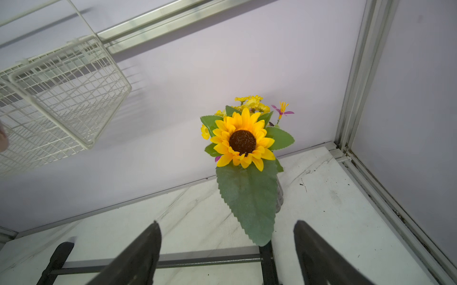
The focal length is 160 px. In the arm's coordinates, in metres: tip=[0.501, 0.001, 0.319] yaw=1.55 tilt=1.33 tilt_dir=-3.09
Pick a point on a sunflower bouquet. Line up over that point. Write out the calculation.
Sunflower bouquet: pixel (242, 142)
Where the gripper would land: below the image
Error right in the image ~ 0.009 m
Error up in the image ~ 0.116 m
Image right, in the arm's axes = (cos(yaw), sin(yaw)) = (cos(1.55), sin(1.55)) = (0.021, 1.000)
Image up, in the arm's axes = (-sin(yaw), cos(yaw)) = (-1.000, 0.021)
Move = error right * image right + error up * image up = 0.009 * (0.021, 1.000) + 0.116 * (-1.000, 0.021) = (-0.116, 0.011) m
Target = tip + move = (0.501, 0.001) + (-0.116, 0.011) = (0.385, 0.012) m
Distance to move = sqrt((-0.116)**2 + 0.011**2) = 0.117 m
Lined up already (within 0.02 m)? 0.117 >= 0.02, so no
